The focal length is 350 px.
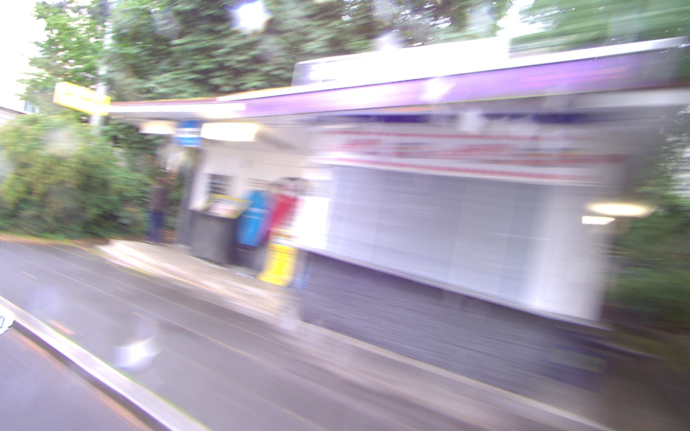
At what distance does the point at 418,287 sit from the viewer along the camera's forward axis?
4.20 metres

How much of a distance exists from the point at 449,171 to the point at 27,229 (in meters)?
10.4

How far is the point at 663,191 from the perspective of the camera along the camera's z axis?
8.22 m

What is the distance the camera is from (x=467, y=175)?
4067mm

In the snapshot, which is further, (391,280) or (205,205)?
(205,205)

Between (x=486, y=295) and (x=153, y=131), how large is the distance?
715cm

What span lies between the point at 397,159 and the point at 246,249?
204 inches

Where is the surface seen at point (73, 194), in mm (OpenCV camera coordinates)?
(-7149, -766, 9265)

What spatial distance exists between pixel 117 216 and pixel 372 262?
10226 mm

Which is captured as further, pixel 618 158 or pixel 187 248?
pixel 187 248

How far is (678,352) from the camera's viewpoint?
5.71m

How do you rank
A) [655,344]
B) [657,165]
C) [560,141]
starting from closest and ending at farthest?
[560,141] < [657,165] < [655,344]

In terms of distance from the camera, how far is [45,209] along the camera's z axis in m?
9.09

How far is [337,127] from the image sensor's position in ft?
13.6

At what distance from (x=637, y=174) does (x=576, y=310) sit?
5.81 feet

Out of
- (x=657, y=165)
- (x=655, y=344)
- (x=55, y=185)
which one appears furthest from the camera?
(x=55, y=185)

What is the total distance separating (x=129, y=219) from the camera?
10.9 m

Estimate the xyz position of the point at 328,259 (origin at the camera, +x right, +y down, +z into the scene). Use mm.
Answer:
(-260, 470, 5006)

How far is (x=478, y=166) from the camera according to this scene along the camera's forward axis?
402 centimetres

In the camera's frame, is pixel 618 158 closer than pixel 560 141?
No

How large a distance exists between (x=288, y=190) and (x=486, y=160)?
15.5 feet

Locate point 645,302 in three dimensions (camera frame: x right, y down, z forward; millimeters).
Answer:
(6365, 1588, 7557)

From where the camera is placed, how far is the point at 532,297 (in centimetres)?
360
